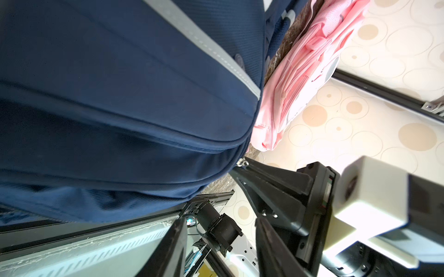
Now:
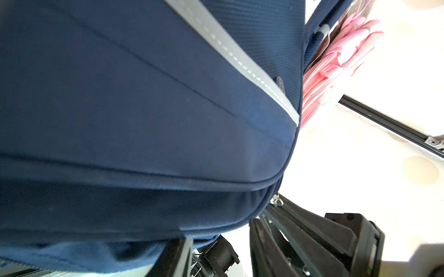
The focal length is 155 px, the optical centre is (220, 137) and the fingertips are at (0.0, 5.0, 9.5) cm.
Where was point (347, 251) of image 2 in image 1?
[304, 192]
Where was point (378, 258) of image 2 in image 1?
[332, 193]
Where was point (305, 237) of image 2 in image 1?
[269, 187]
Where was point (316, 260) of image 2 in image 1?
[279, 202]
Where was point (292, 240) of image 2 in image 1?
[259, 191]
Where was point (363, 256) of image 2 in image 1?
[318, 193]
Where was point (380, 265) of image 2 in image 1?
[333, 198]
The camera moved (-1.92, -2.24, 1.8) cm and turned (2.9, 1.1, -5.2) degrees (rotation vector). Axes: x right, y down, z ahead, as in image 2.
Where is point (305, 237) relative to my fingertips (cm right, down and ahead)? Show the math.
Same point in image 1: (269, 187)
Lens distortion: small, but non-square pixels can throw off triangulation
Depth ≈ 12.0 cm
Right of the camera ≈ 6.6 cm
Down from the camera ≈ 7.2 cm
From the fingertips = (right, down, depth) - fingertips = (6.6, 7.2, 12.0) - (0.0, 5.0, 9.5) = (6.6, 2.2, 2.5) cm
Between the fingers? no
